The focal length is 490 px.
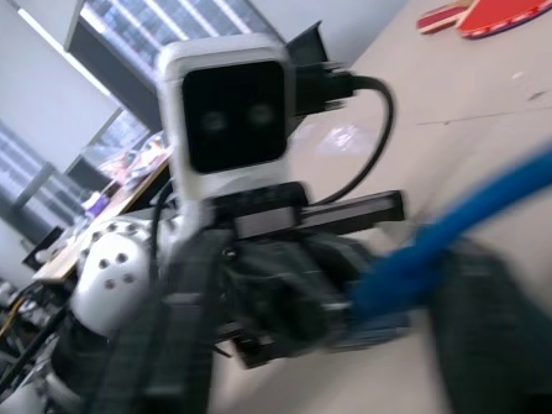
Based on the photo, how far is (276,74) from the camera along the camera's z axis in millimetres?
179

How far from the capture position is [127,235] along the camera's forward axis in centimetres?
27.1

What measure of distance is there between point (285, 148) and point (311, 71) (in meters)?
0.037

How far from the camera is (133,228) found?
0.904 feet

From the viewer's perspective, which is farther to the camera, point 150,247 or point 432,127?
point 432,127

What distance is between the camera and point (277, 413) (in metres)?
0.304

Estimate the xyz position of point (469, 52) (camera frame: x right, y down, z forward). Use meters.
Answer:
(0.194, -0.155, 0.483)

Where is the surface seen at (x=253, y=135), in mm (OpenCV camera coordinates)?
(-9, -28, 188)

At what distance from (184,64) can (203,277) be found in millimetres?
113

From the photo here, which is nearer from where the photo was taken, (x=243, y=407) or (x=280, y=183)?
(x=280, y=183)

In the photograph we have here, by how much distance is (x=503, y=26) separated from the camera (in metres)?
0.454

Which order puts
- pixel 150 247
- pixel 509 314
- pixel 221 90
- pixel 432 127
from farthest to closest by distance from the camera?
pixel 432 127 → pixel 150 247 → pixel 221 90 → pixel 509 314

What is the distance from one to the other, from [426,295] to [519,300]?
0.019 meters

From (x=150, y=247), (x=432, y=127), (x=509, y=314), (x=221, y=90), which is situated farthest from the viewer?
(x=432, y=127)

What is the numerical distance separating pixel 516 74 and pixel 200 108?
0.307 metres

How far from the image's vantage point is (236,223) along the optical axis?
0.183 m

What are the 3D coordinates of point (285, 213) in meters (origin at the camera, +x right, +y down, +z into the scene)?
(0.004, 0.002, 0.187)

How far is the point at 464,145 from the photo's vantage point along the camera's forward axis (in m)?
0.362

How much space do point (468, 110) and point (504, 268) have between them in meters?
0.354

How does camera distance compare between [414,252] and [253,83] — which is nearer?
[414,252]

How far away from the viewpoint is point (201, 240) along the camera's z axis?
0.101 meters

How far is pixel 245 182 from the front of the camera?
0.197 m
